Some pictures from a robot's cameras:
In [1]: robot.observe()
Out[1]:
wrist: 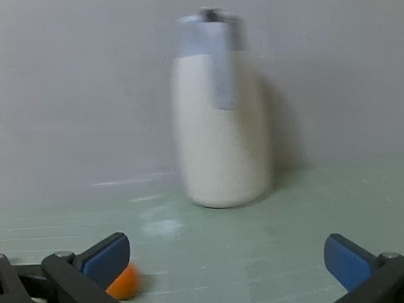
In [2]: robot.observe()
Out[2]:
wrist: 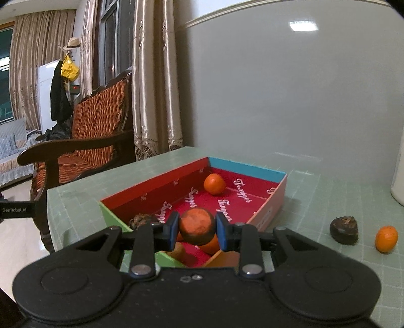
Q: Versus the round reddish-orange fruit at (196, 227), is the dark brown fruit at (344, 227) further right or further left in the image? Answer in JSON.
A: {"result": "right"}
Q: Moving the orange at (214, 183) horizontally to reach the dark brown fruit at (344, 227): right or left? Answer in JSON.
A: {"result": "right"}
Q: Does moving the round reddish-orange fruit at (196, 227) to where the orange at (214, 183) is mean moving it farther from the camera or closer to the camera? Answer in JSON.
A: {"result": "farther"}
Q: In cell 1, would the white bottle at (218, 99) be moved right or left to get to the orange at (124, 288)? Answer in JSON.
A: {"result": "left"}
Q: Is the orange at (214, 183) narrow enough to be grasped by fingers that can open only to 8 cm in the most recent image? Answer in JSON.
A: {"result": true}
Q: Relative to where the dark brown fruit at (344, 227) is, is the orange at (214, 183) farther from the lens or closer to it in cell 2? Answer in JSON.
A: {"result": "farther"}
